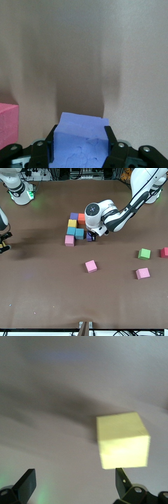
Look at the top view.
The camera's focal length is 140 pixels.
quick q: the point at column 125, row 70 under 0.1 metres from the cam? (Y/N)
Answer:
N
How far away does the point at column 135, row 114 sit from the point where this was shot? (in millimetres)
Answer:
About 197 millimetres.
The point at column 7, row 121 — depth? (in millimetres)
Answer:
Approximately 196 millimetres.
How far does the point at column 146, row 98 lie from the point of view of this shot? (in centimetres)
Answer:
Looks like 19.3 centimetres.
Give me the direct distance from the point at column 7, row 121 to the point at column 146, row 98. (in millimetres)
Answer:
About 202 millimetres, straight-line.
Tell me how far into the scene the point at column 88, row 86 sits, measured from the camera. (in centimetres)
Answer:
The point at column 88, row 86 sits about 20.3 centimetres away.
